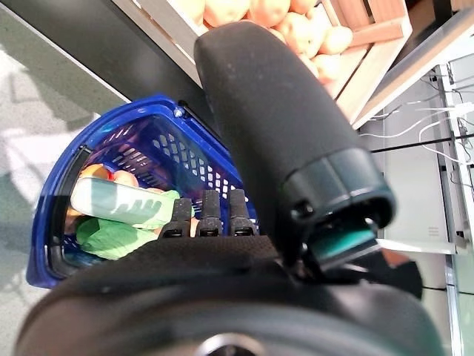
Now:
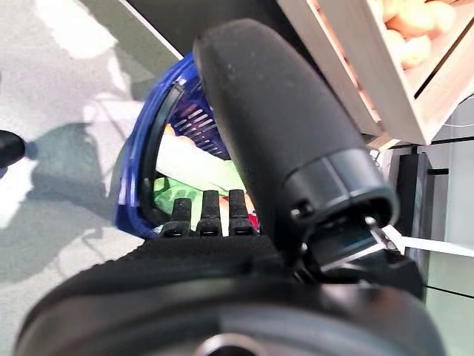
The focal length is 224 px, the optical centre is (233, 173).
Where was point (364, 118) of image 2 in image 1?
hidden
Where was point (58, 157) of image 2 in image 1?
out of view
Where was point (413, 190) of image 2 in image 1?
hidden
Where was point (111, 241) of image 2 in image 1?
hidden
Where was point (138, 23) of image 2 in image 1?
[71, 64]
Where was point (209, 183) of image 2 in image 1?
[142, 217]
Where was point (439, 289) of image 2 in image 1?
hidden
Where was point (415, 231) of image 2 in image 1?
hidden
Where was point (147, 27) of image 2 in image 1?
[81, 67]
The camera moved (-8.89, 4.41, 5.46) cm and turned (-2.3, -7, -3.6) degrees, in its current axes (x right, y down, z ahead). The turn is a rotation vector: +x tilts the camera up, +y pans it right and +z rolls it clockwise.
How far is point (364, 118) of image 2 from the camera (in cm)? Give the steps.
Same point in image 1: hidden, so can't triangulate
Estimated depth ~ 40.7 cm
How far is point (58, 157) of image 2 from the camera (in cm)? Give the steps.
Same point in image 1: out of view, so can't triangulate
Estimated depth ~ 46.1 cm
